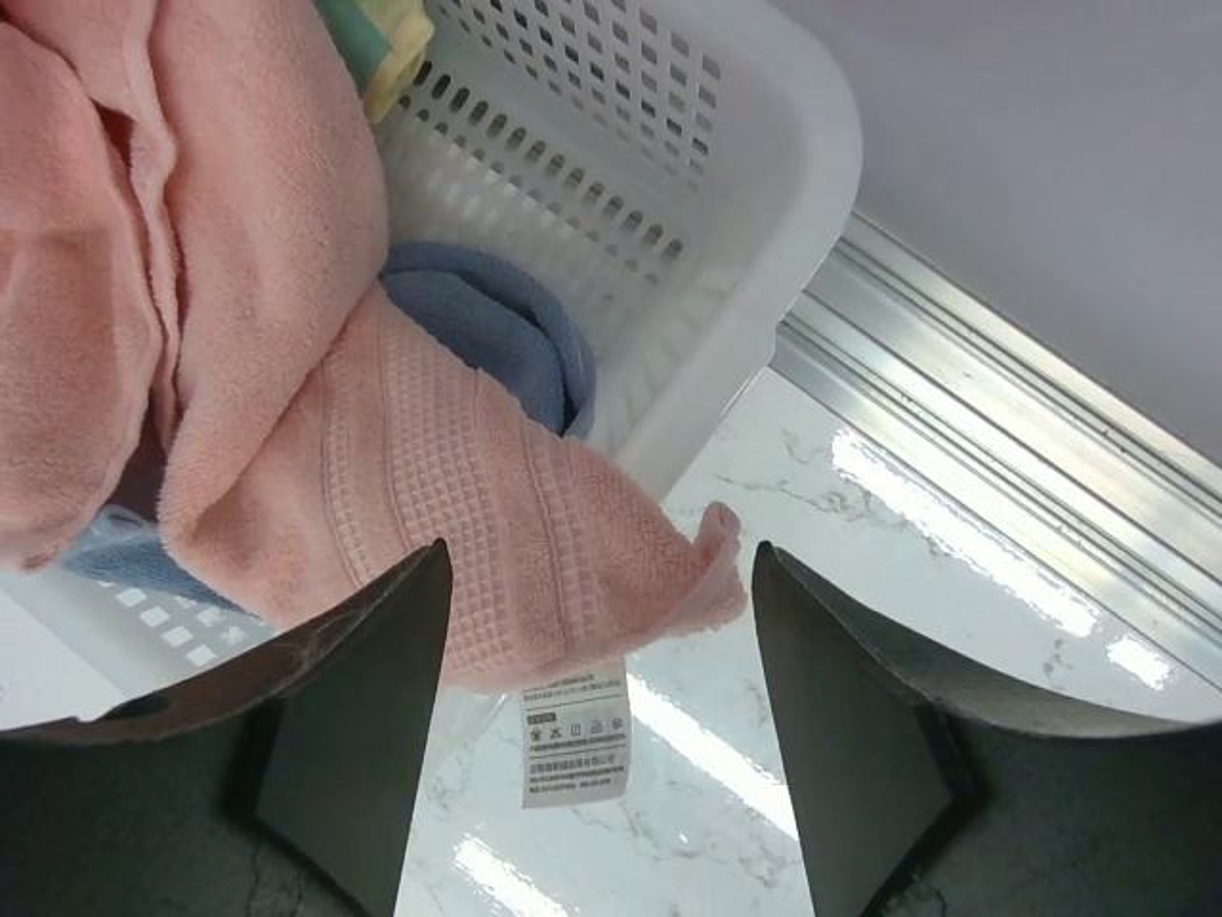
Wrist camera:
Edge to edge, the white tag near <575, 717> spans 0.025 m.
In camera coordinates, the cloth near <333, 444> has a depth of 0.223 m.
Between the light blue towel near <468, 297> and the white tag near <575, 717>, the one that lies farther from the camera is the light blue towel.
